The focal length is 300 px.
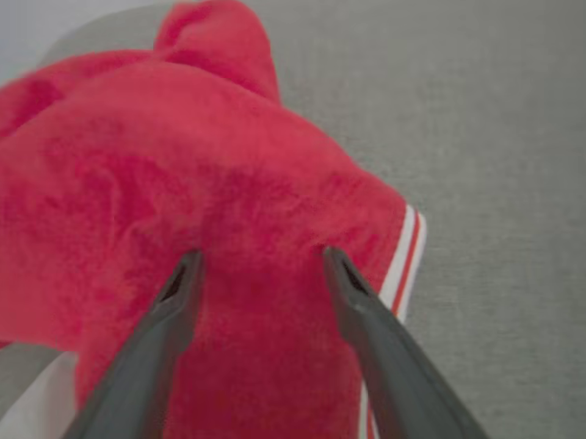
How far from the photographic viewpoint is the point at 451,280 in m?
0.164

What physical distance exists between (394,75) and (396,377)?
0.814 ft

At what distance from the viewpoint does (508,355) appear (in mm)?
146

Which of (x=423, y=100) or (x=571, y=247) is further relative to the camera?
(x=423, y=100)

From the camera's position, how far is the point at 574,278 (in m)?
0.160

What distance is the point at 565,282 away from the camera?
0.160 metres

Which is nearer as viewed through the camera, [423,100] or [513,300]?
[513,300]

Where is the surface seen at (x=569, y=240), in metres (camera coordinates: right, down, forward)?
(0.150, 0.011, 0.170)

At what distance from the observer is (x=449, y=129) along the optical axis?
0.215 m

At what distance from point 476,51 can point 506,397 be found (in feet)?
0.864

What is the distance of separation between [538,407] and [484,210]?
0.099 metres

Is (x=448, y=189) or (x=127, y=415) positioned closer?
(x=127, y=415)

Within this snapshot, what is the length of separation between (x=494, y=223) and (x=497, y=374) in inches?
3.13

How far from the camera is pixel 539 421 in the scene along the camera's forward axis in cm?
13.4

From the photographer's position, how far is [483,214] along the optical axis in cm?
18.1

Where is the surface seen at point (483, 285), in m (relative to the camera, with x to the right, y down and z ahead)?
(0.097, 0.034, 0.162)

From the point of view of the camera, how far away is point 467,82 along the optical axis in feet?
0.789
